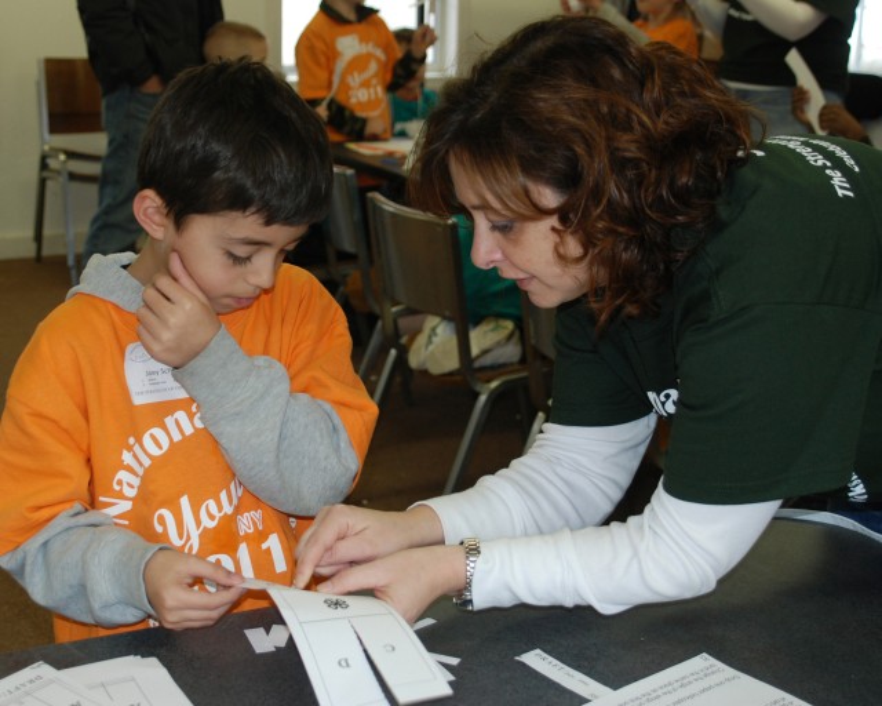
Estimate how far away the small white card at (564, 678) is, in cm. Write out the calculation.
Edge pixels: (524, 653), (603, 696)
True size: about 7.8 cm
Size in the image = sqrt((603 - 524)^2 + (696 - 653)^2) = 90 px
Focal length: about 1080 px
Depth = focal length * true size / size in the image = 1080 * 7.8 / 90 = 93.6 cm
